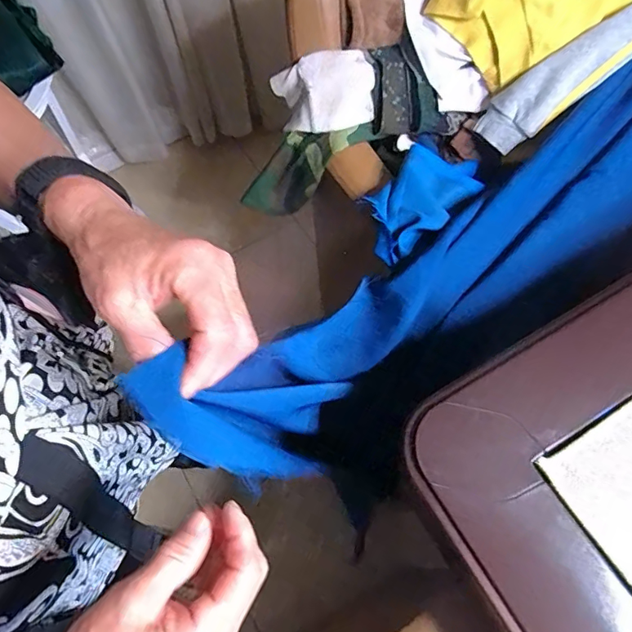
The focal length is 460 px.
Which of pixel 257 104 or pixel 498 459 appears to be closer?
pixel 498 459

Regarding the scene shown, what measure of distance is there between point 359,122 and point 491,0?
0.205 metres

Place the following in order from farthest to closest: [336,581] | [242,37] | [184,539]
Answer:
[242,37]
[336,581]
[184,539]

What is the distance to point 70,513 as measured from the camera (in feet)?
1.075

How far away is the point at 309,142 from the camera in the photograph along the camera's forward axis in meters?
0.650

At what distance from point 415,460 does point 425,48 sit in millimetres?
525

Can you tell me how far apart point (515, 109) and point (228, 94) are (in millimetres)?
907

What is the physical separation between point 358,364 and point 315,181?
32.1cm

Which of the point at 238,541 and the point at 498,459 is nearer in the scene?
the point at 238,541

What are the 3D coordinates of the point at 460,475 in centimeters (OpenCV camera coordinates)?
(10.9, 12.0, 34.4)

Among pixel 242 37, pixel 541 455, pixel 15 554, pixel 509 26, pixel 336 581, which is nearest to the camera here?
pixel 15 554

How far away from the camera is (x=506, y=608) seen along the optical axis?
0.310m

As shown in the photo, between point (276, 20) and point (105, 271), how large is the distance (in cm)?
110.5

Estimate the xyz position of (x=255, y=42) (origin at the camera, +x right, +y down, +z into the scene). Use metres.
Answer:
(-0.153, -0.699, 1.164)

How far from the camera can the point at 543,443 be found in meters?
0.345

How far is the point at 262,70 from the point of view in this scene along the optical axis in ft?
4.145

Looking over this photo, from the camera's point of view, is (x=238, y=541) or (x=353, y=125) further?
(x=353, y=125)

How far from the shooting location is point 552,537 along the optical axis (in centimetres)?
31.7

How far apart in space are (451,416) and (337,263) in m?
0.566

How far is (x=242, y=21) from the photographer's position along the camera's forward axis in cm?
111.1

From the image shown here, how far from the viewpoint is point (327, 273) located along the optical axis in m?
0.945

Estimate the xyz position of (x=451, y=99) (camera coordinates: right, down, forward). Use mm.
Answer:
(188, -302, 635)

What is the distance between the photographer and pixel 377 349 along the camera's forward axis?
49.5cm
